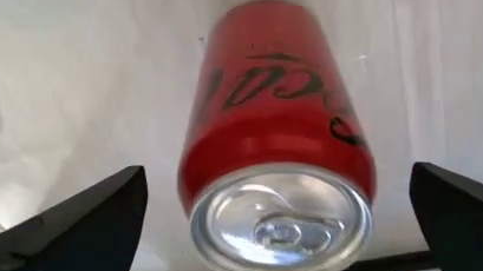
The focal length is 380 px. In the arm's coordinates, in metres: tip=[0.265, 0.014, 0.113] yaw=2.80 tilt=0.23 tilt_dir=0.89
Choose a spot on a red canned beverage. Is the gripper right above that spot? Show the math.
Red canned beverage: at (274, 195)
Going straight down, the gripper lands at: (281, 185)
Offset right in the picture ≈ -0.002 m
Offset up in the picture ≈ -0.002 m
Picture right, in the arm's axes = (cos(yaw), sin(yaw)) = (cos(2.80), sin(2.80)) = (-0.942, 0.335)
Picture up, in the arm's axes = (-sin(yaw), cos(yaw)) = (-0.335, -0.942)
Move = offset right × picture right + offset up × picture up = -0.002 × (-0.942, 0.335) + (-0.002) × (-0.335, -0.942) = (0.003, 0.001) m
Target = tip + move = (0.265, 0.014) + (0.003, 0.001) = (0.268, 0.015) m
Length of the move = √(0.003² + 0.001²) = 0.003 m
Lined up (within 0.02 m)? 0.003 < 0.02, so yes
